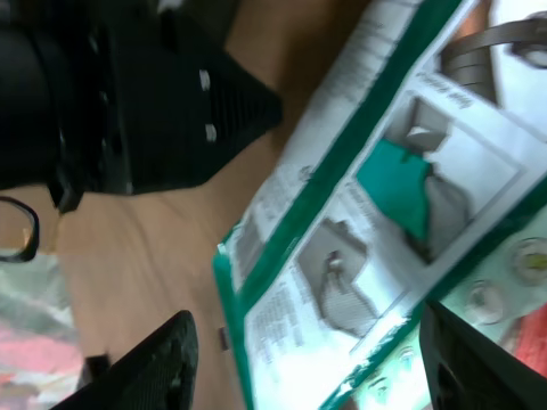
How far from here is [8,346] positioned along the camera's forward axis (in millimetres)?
756

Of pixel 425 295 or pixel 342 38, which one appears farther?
pixel 342 38

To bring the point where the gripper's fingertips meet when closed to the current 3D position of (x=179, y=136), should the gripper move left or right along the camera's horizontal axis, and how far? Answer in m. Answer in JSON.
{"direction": "left", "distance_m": 0.039}

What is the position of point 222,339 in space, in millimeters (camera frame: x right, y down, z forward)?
(-33, 90, 249)

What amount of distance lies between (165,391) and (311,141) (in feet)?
0.42

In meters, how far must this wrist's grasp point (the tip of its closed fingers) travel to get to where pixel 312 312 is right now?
0.05

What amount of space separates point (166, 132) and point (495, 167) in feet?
0.34

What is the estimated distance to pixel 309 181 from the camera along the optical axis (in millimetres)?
171

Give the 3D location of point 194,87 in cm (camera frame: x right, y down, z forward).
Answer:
(-2.9, -4.3, 13.8)

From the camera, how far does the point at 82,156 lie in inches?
5.06

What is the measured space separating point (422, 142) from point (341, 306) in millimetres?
64

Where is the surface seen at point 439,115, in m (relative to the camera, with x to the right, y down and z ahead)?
(0.053, -0.029, 0.114)

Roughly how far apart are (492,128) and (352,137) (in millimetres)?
59

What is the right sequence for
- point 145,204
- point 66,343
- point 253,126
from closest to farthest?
point 253,126
point 145,204
point 66,343

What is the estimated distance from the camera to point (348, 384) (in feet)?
0.42

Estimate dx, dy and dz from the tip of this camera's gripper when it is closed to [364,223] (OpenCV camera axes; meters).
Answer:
(0.026, -0.028, 0.037)

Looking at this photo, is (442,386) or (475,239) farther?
(475,239)

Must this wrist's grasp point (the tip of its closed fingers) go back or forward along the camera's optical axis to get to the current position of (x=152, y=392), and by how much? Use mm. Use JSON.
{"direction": "back", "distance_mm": 23}

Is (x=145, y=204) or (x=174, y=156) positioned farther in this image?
(x=145, y=204)

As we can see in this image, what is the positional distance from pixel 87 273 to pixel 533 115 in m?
0.55

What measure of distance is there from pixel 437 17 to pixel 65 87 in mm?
126

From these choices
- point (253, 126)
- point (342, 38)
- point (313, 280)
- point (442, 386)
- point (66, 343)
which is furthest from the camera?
point (66, 343)

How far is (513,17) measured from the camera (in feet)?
0.33

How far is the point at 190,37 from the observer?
5.41 inches

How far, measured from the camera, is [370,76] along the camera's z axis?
0.499 ft

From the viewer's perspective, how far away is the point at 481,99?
0.342 ft

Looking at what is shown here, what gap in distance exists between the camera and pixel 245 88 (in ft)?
0.55
